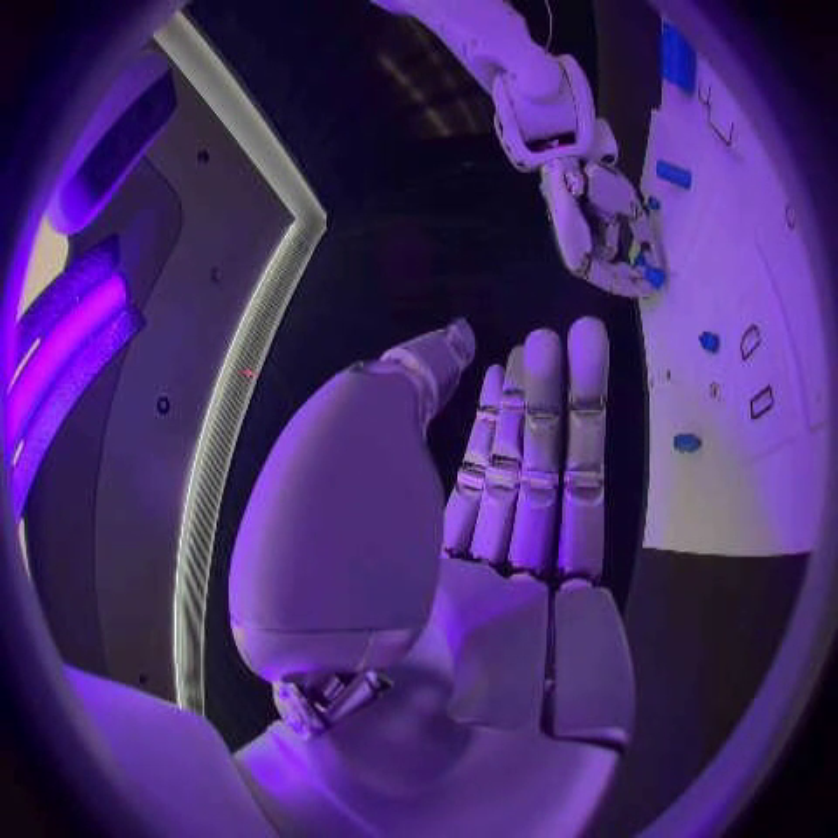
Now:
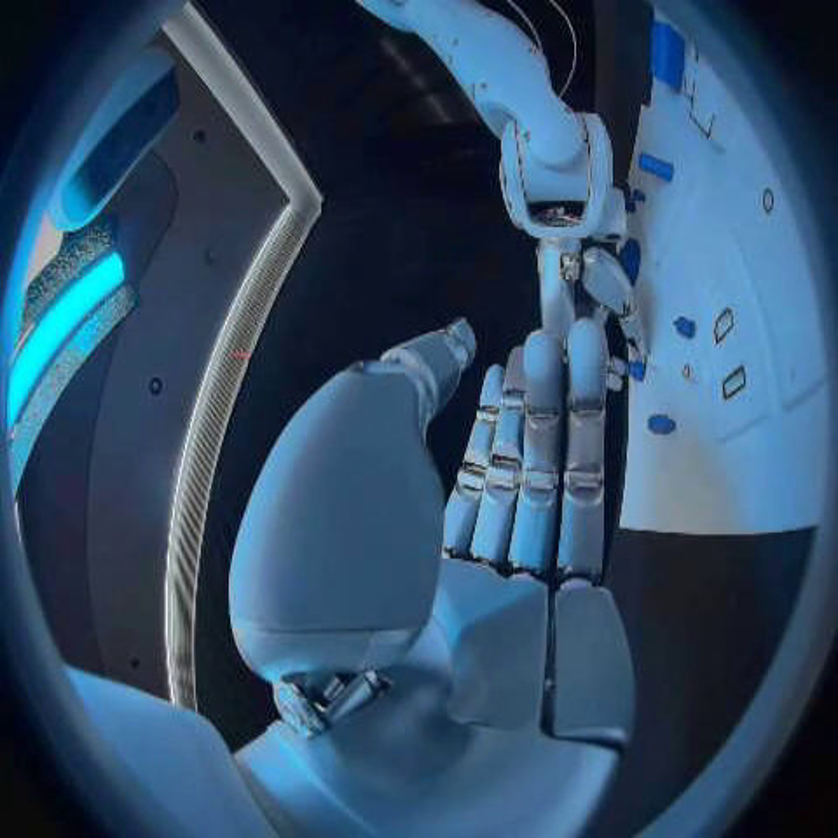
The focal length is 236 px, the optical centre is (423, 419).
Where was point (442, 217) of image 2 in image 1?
[448, 231]
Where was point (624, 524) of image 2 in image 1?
[648, 544]
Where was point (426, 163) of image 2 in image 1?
[430, 177]
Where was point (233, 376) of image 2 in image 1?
[240, 395]
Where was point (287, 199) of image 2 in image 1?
[291, 218]
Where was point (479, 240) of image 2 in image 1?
[486, 252]
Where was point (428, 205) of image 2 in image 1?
[433, 219]
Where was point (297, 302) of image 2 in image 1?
[304, 321]
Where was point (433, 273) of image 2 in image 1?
[441, 288]
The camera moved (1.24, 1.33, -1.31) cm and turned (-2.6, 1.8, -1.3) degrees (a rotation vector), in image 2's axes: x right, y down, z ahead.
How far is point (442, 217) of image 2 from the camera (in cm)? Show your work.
Same point in image 1: (448, 231)
Lens distortion: too large to triangulate
Estimated depth ≈ 91.6 cm
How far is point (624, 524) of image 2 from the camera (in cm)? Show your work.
Same point in image 1: (648, 544)
Lens distortion: too large to triangulate
Estimated depth ≈ 20.9 cm
